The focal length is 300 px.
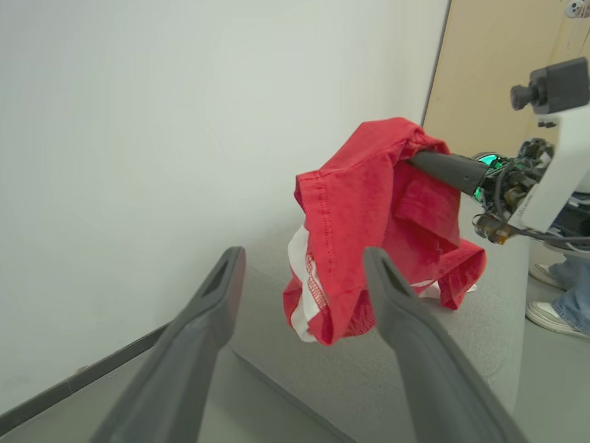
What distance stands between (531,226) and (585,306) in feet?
3.645

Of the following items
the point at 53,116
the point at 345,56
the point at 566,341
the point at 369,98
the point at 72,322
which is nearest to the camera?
the point at 53,116

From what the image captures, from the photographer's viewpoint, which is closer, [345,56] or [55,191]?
[55,191]

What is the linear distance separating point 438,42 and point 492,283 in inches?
81.94

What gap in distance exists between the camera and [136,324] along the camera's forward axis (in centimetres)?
79.7

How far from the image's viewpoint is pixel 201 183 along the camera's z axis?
843 mm

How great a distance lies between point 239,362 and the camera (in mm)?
828

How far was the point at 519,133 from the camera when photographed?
1.701 metres

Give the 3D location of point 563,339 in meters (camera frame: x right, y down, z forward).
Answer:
(0.943, 0.413, 0.946)

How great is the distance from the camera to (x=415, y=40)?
172.4 cm

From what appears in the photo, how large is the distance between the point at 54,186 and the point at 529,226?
73.8cm

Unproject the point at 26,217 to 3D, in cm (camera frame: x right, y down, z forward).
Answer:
(-49.8, -0.8, 55.7)

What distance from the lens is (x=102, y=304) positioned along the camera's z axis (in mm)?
710

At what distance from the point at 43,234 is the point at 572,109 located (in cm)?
79.3

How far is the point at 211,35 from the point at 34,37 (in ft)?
1.195

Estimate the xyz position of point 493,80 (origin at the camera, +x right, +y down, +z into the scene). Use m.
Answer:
(1.192, -0.846, 1.724)

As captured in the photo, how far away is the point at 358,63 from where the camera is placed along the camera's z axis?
1311 millimetres

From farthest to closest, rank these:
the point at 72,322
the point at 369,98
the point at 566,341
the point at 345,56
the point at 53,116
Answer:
the point at 369,98 > the point at 345,56 > the point at 566,341 > the point at 72,322 > the point at 53,116

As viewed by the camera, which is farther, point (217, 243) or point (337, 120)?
point (337, 120)

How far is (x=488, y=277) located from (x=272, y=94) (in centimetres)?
79.4

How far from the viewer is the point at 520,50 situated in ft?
5.298

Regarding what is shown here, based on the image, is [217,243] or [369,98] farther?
[369,98]

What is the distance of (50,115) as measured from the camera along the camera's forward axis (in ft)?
1.799
